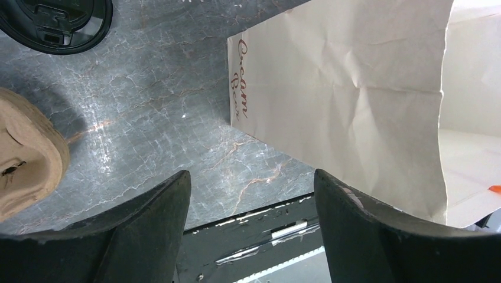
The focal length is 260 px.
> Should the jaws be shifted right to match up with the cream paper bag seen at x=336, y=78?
Yes.
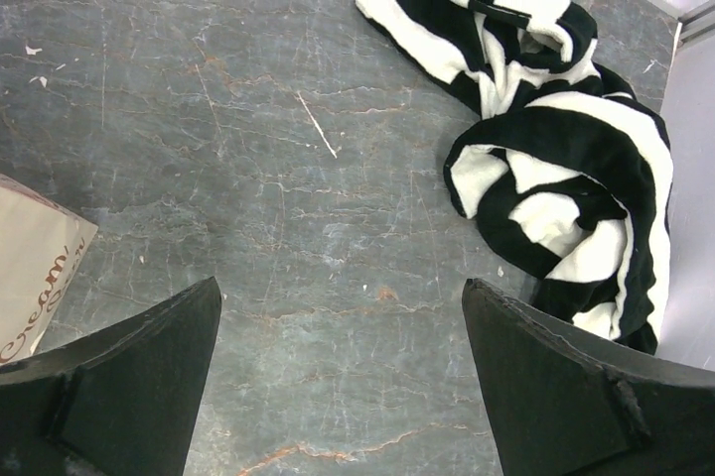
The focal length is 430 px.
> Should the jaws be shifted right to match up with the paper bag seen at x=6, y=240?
No.
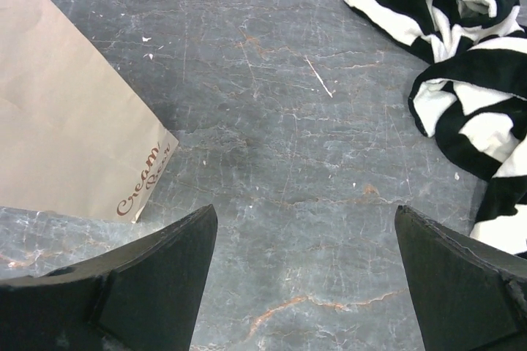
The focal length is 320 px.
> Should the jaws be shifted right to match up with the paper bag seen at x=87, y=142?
No.
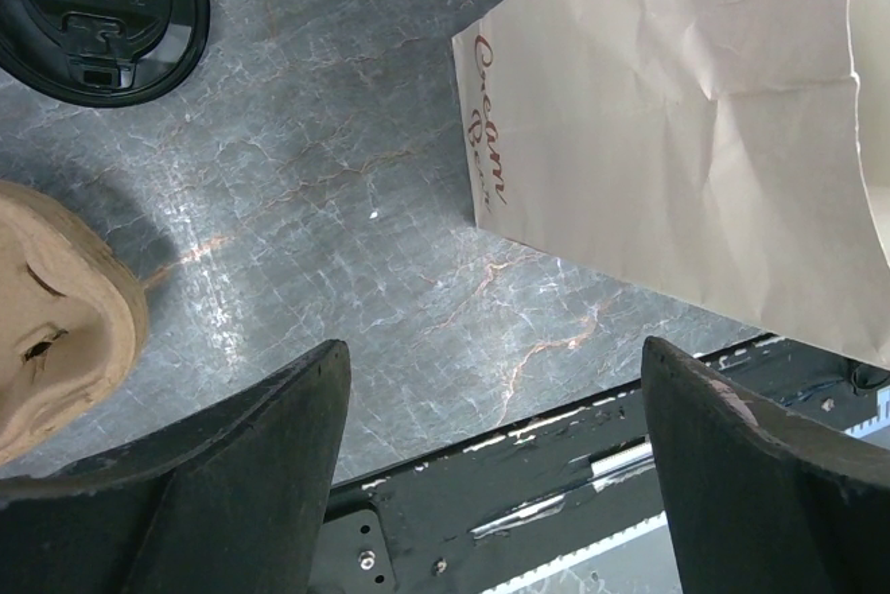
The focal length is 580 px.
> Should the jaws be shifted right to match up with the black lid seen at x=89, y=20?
No.
